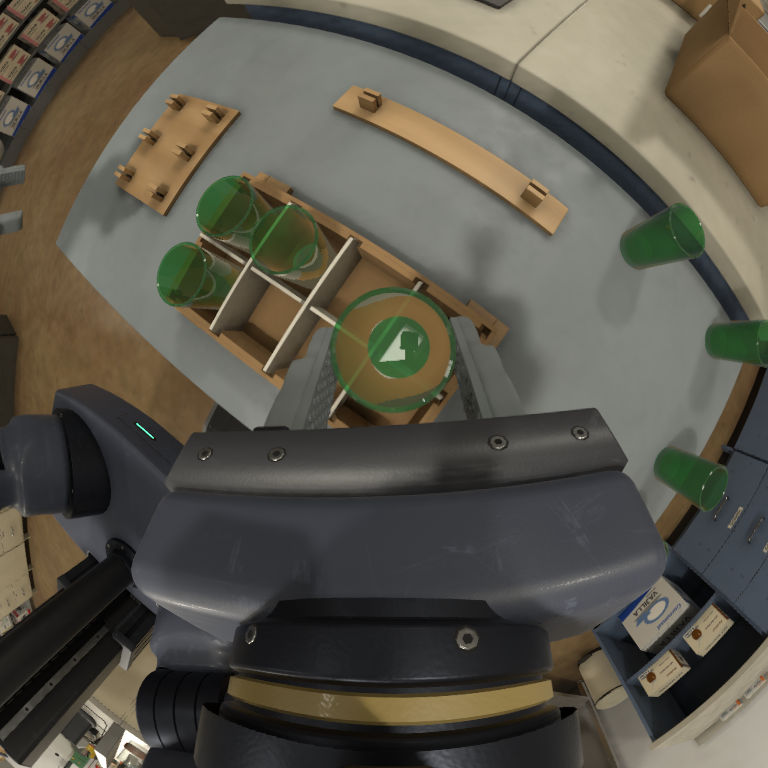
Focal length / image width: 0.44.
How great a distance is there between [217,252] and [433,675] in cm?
36.1

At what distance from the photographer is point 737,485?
887mm

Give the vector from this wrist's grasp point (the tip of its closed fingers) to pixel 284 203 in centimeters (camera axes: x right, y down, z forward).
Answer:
(-9.3, -13.7, 9.5)

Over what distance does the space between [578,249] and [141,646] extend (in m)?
0.83

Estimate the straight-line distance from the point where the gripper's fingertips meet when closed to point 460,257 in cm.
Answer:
18.7

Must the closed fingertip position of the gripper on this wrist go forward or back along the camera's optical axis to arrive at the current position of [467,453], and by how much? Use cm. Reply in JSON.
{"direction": "back", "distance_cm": 9.3}

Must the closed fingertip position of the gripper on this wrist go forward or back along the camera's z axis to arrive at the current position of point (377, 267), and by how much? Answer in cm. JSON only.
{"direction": "forward", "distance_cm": 13.9}

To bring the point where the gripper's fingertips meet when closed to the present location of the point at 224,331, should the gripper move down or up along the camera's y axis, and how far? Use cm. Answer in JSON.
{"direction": "up", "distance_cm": 2.7}

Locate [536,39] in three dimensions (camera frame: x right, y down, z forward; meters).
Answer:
(0.179, -0.404, 0.212)

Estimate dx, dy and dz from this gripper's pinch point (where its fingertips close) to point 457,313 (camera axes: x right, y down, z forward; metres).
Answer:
(0.054, -0.035, 0.099)

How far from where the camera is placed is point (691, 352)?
0.29 meters

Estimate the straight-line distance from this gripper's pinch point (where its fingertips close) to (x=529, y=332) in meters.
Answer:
0.20

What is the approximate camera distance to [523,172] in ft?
0.94

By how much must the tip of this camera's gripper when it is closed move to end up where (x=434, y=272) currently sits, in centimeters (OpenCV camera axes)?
(4.4, -8.5, 14.5)

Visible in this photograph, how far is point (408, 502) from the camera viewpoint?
0.06 metres

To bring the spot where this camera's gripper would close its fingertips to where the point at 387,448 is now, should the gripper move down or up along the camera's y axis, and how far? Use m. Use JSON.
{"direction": "down", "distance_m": 0.036}

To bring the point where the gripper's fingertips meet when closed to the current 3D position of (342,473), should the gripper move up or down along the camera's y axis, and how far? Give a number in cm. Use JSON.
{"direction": "down", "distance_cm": 4.1}

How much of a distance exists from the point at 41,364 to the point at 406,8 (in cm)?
244.4

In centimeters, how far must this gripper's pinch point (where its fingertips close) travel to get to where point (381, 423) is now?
17.4

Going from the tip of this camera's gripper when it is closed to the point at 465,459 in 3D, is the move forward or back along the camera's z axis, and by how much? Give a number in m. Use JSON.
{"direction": "back", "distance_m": 0.095}
